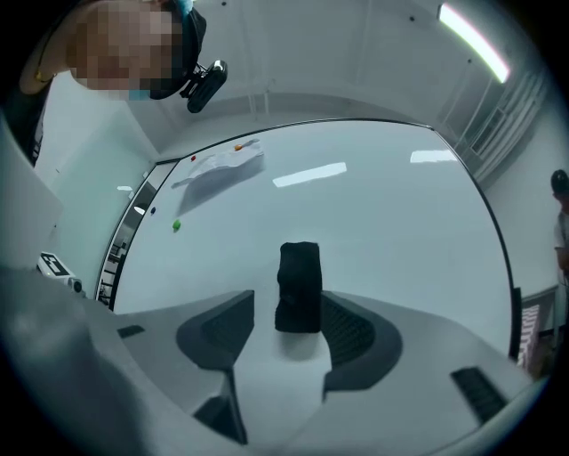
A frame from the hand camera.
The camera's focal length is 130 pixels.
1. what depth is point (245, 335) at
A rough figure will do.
Estimated at 9 centimetres.
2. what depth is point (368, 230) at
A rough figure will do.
Estimated at 18 centimetres.
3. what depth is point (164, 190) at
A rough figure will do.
Estimated at 46 centimetres.
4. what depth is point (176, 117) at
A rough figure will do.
Estimated at 153 centimetres.
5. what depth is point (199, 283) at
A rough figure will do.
Estimated at 21 centimetres.
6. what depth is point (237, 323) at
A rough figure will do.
Estimated at 8 centimetres.
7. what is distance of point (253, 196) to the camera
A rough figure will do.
I'd say 28 centimetres.
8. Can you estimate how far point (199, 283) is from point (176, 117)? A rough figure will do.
I'd say 286 centimetres.
